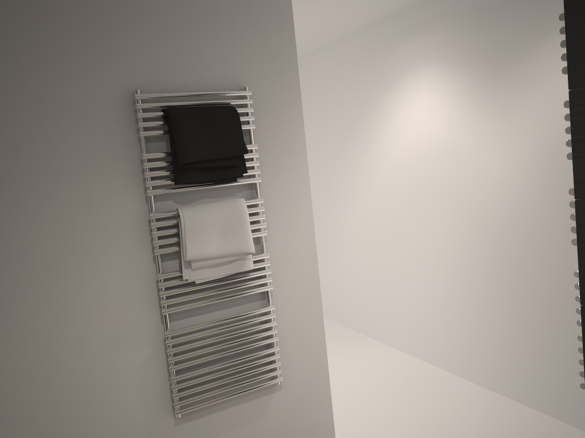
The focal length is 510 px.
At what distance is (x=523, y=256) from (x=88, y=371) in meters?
2.31

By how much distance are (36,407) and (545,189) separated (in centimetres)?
255

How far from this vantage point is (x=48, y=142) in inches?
70.2

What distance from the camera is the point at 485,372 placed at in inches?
127

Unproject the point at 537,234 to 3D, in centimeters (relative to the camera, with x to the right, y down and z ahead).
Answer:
(134, 18, 277)

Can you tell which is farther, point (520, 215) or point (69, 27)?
point (520, 215)

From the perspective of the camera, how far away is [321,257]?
4889 mm

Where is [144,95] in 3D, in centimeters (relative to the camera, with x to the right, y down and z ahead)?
(-55, -40, 189)

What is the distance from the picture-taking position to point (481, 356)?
3.25m

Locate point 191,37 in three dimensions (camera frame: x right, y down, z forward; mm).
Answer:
(-400, -656, 2010)

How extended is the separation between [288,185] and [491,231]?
1486 mm

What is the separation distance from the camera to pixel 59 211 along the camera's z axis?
5.92 feet

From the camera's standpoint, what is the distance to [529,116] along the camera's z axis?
2722 millimetres

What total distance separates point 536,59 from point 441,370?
2.16 metres

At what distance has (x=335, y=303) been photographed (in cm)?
478

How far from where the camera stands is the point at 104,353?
6.20 feet

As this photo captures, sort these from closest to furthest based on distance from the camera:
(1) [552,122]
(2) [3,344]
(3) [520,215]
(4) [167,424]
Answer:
1. (2) [3,344]
2. (4) [167,424]
3. (1) [552,122]
4. (3) [520,215]

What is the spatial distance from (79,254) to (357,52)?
2.84 meters

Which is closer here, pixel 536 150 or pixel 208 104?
pixel 208 104

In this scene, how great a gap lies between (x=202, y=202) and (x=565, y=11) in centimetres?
139

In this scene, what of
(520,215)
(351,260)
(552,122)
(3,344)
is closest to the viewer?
(3,344)

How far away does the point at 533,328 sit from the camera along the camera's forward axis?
2.88 metres

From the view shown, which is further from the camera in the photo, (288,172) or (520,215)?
(520,215)
